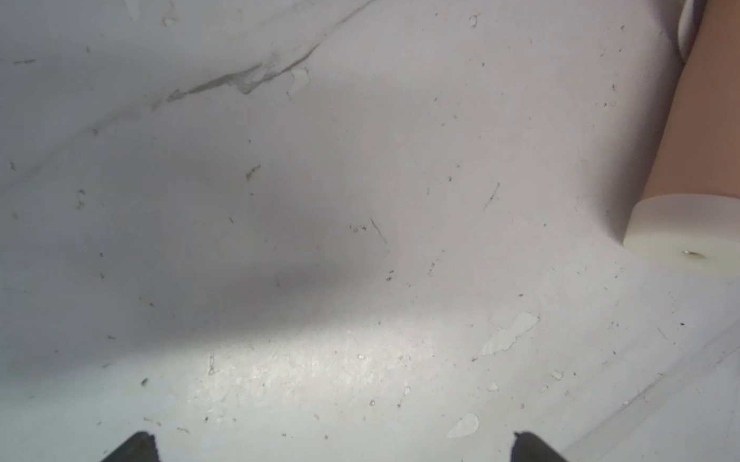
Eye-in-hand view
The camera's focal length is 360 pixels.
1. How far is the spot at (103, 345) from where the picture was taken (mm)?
115
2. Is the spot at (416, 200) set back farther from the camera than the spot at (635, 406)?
no
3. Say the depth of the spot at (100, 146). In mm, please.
110
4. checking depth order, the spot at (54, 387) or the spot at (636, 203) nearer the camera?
spot at (54, 387)
